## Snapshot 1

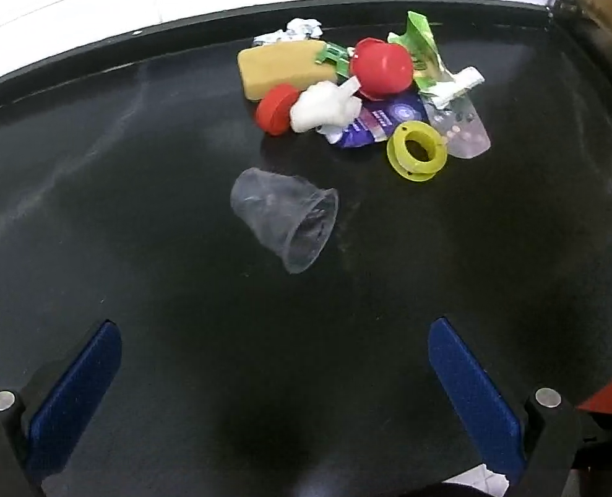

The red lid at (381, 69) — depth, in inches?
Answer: 13.3 in
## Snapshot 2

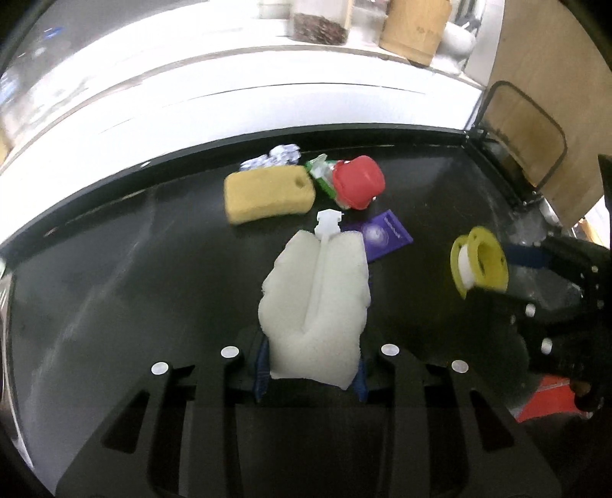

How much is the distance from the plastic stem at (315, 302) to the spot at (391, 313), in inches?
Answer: 6.6 in
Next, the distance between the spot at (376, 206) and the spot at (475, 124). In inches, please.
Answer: 15.5 in
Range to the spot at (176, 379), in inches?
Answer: 2.6 in
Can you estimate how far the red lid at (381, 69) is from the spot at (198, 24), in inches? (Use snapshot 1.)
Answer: 9.3 in
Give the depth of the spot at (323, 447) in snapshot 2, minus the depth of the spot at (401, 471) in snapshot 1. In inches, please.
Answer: -3.5 in
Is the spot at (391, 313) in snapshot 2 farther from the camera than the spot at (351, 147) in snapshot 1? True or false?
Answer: false
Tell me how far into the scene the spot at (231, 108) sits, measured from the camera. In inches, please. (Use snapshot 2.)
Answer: 10.4 in
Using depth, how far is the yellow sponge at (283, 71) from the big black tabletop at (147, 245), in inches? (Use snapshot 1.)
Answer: 8.7 in
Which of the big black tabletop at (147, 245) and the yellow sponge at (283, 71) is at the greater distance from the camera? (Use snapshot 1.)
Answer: the yellow sponge
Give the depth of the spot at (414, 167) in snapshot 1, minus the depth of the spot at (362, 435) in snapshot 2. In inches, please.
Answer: 6.4 in
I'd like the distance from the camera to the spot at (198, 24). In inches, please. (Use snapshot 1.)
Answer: 15.5 in
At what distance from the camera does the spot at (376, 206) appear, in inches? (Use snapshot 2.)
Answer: 12.1 in
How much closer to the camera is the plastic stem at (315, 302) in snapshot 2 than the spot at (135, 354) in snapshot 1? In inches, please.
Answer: 6.8 in
